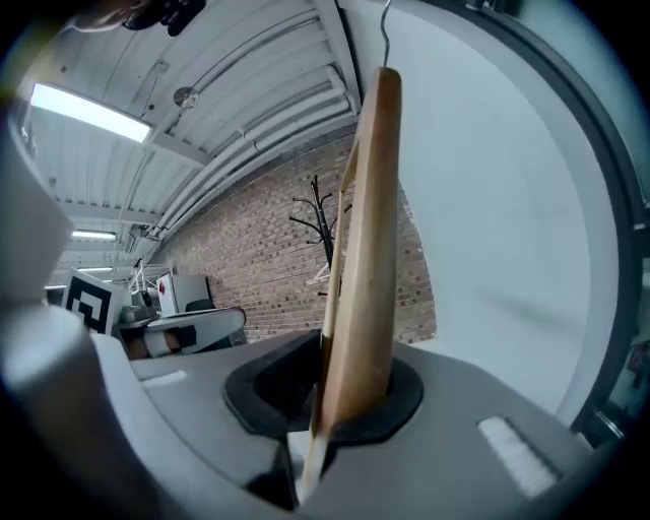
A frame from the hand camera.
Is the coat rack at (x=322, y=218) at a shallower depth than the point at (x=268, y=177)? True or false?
true
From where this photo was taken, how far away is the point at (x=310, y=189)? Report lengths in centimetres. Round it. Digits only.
134
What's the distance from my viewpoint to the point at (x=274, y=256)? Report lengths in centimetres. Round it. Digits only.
146
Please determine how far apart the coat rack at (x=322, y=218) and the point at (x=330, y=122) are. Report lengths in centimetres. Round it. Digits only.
103
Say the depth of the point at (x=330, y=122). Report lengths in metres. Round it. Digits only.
1.13
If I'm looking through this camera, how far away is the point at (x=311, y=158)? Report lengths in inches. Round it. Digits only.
53
